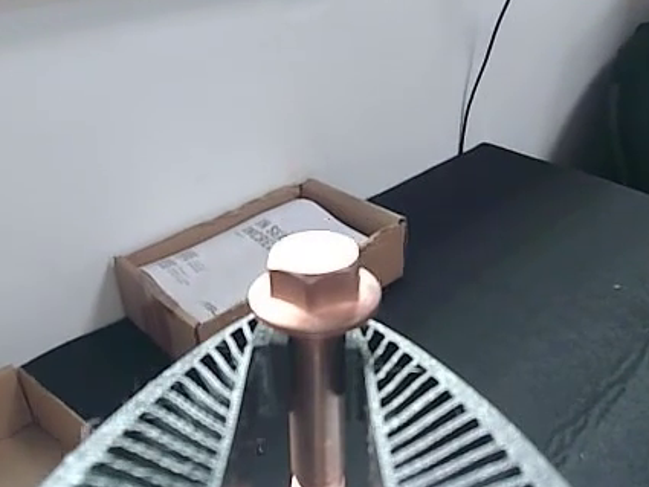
> Next: pixel (25,310) or pixel (60,435), which is closer to the camera?
Should be pixel (60,435).
> How far is pixel (25,310) to pixel (133,255) (cm)?
Around 7.4 centimetres, point to point.
> nearer the camera? pixel (420,315) or pixel (568,147)
Pixel (420,315), by the look of it.
> I'd like the distance from the camera to pixel (125,153). Measure in cm.
That's 47.0 centimetres.
> From where the camera stands, is pixel (133,255) or pixel (529,159) closer?
Pixel (133,255), it seems.
> For the log: distance between pixel (420,315) and pixel (529,159) (cm)?
That's roughly 31.9 centimetres.
